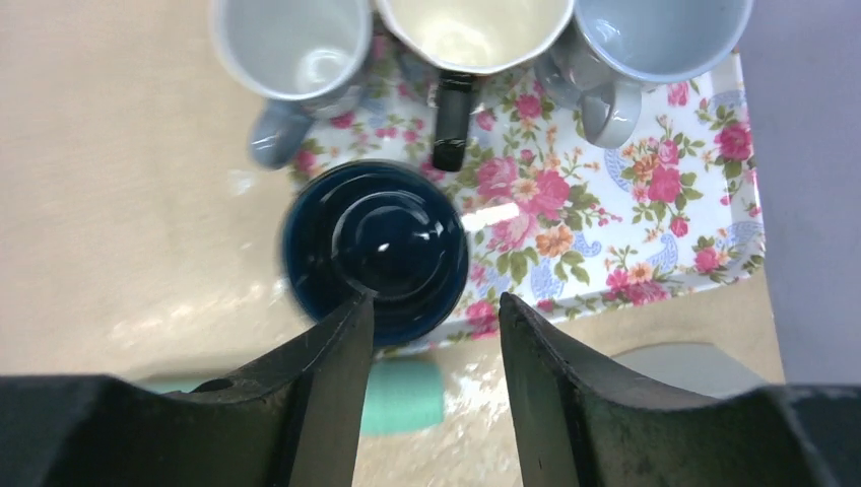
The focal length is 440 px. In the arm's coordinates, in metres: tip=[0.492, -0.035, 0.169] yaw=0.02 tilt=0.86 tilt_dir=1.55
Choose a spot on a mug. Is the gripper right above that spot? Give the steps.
Mug: at (291, 43)
Spot straight below the gripper: (428, 310)
Offset right in the image ≈ -0.076 m
Offset up in the image ≈ 0.145 m
Image right, in the arm's axes = (cos(yaw), sin(yaw)) = (cos(0.02), sin(0.02)) = (1.000, 0.020)
Image up, in the arm's axes = (-sin(yaw), cos(yaw)) = (-0.020, 1.000)
Move = offset right × image right + offset up × image up = -0.076 × (1.000, 0.020) + 0.145 × (-0.020, 1.000) = (-0.079, 0.143) m
Goal = tip + move = (0.492, -0.035) + (-0.079, 0.143) = (0.413, 0.108) m
Length of the move = √((-0.079)² + 0.143²) = 0.163 m
Lined up (within 0.02 m)? 0.163 ≥ 0.02, so no
